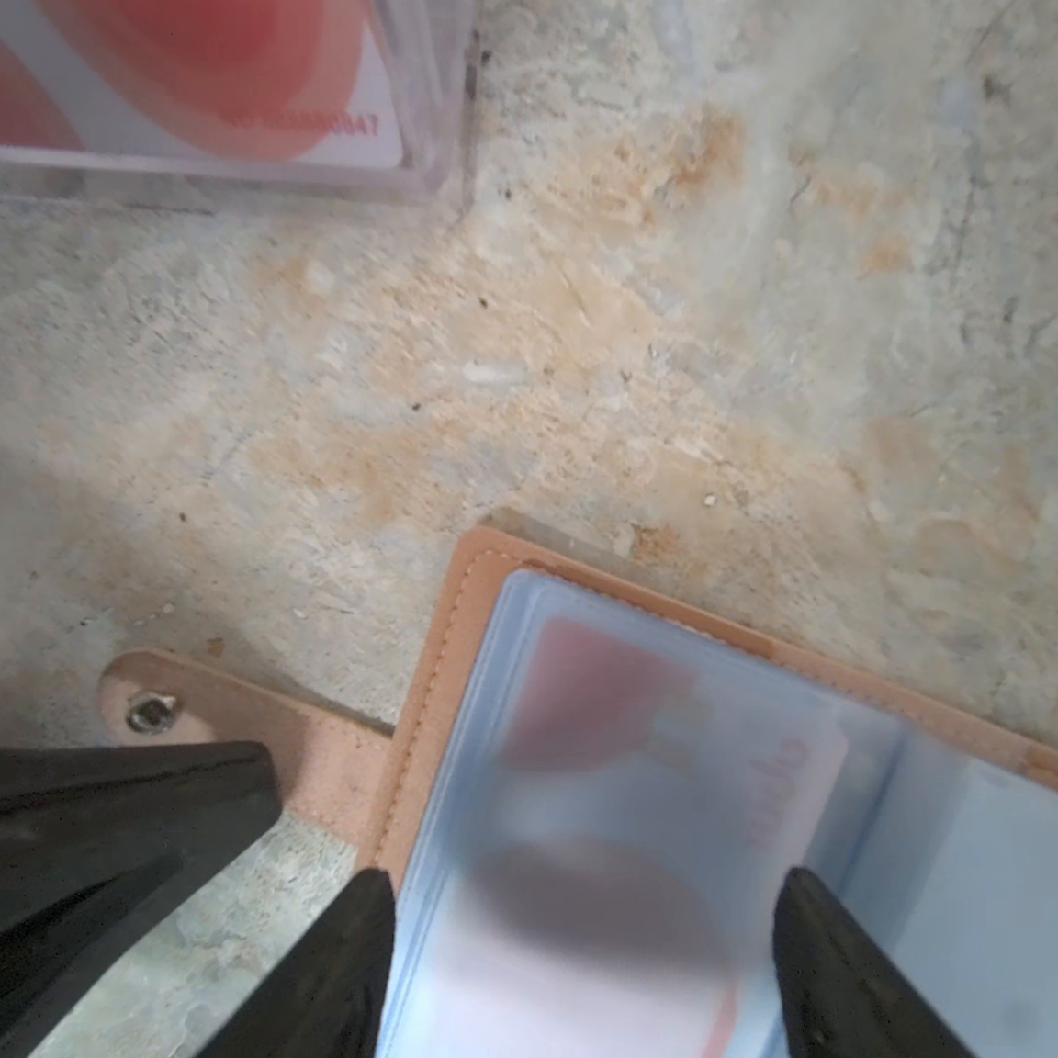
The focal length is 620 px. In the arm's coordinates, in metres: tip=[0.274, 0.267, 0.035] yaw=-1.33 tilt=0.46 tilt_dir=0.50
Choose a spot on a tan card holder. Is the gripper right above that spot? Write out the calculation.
Tan card holder: at (350, 771)
Spot straight below the gripper: (595, 830)
Gap right in the image: about -0.049 m
Gap up in the image: about 0.008 m
Image right, in the arm's axes = (cos(yaw), sin(yaw)) = (cos(-1.33), sin(-1.33)) = (0.238, -0.971)
Image up, in the arm's axes = (-sin(yaw), cos(yaw)) = (0.971, 0.238)
Move = gap right * image right + gap up * image up = -0.049 * (0.238, -0.971) + 0.008 * (0.971, 0.238) = (-0.004, 0.049) m
Goal = tip + move = (0.274, 0.267) + (-0.004, 0.049) = (0.270, 0.316) m
Length of the move = sqrt((-0.004)^2 + 0.049^2) = 0.049 m
Lined up (within 0.02 m)? 0.049 >= 0.02, so no
